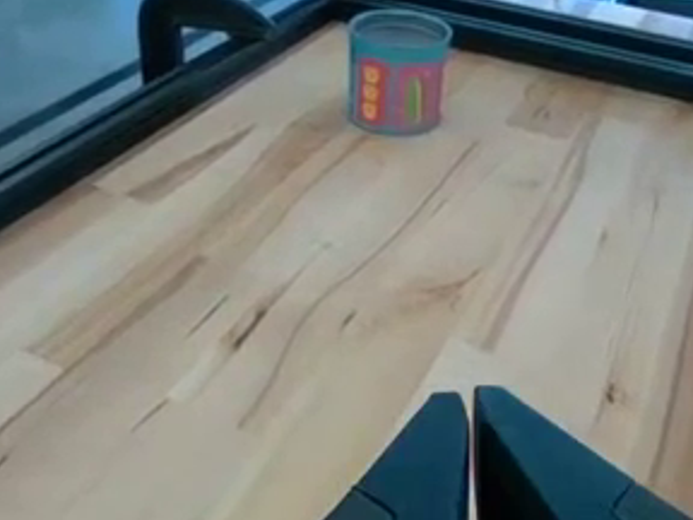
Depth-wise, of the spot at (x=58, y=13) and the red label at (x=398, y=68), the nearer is the red label at (x=398, y=68).
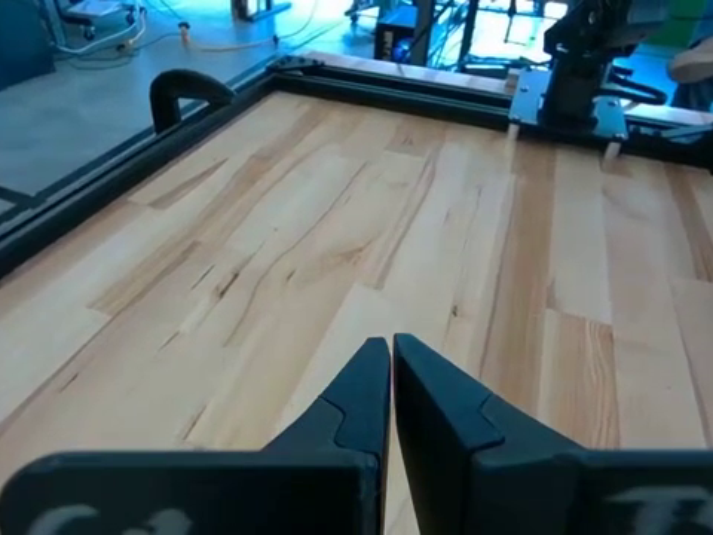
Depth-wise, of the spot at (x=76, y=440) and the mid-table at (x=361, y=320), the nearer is the spot at (x=76, y=440).
